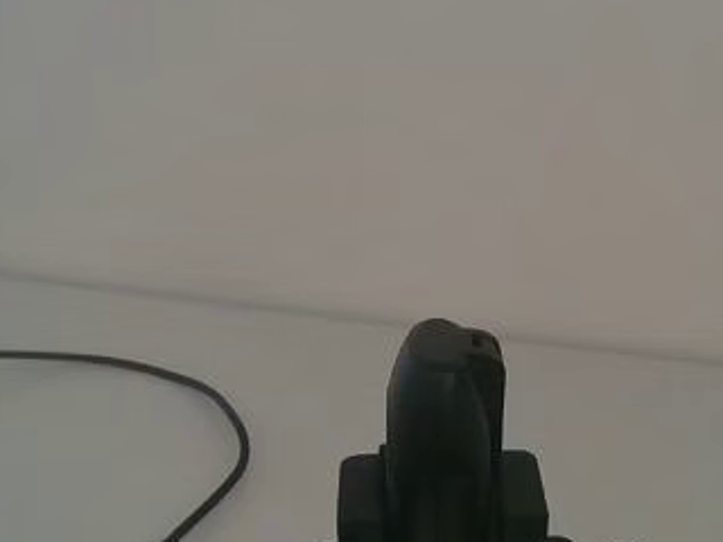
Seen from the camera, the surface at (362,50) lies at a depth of 49.5 centimeters.
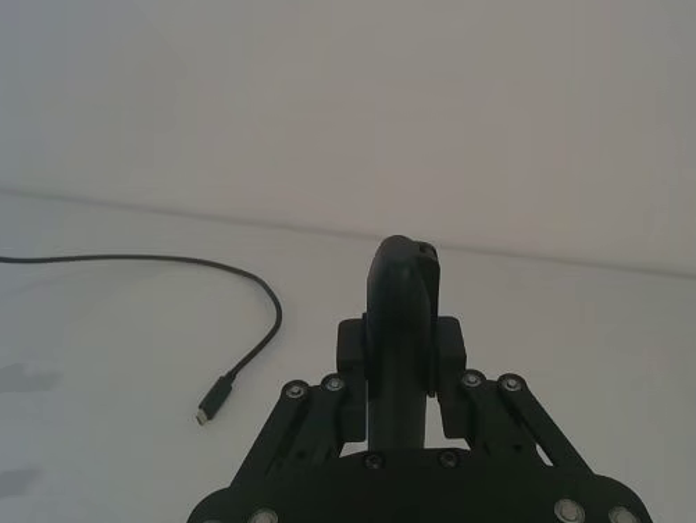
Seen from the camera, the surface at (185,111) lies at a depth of 55.2 centimeters.
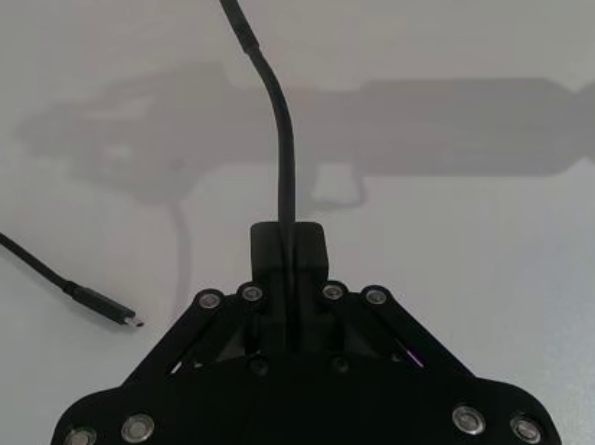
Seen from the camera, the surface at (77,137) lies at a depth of 32.0 centimeters.
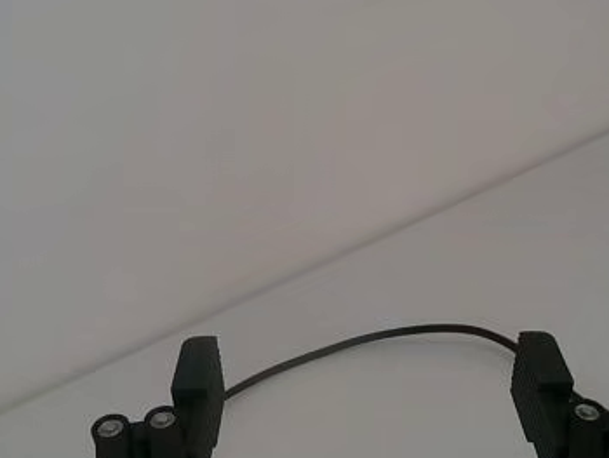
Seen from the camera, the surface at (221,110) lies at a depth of 45.3 centimeters.
